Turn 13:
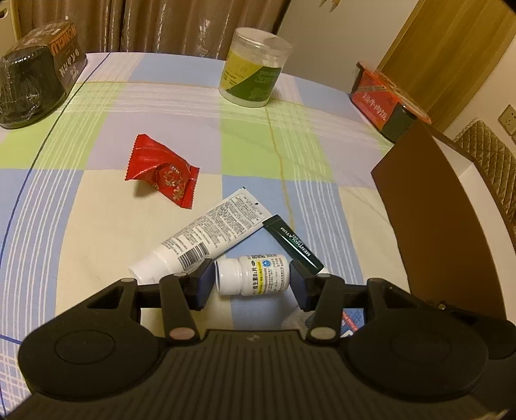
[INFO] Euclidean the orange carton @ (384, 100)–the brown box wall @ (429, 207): 257 mm
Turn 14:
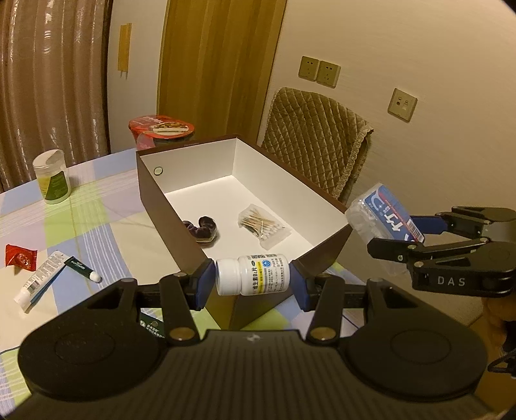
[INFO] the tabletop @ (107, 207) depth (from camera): 438 mm
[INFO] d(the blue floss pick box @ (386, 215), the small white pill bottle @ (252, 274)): 135 mm
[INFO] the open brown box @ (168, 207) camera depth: 310 mm
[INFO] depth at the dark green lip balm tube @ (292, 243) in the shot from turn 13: 215 mm
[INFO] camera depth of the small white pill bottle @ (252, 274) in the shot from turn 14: 141 mm
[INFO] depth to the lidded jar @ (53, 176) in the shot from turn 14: 375 mm
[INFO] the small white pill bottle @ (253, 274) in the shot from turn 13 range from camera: 144 mm
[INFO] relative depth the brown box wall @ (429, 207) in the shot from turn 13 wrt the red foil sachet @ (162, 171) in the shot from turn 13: 35 mm
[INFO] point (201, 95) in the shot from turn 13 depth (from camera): 307 mm
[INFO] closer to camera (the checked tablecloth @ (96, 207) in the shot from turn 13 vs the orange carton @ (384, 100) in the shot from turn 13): The checked tablecloth
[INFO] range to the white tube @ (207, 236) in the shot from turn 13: 181 mm
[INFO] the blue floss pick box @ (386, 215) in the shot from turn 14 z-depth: 194 mm
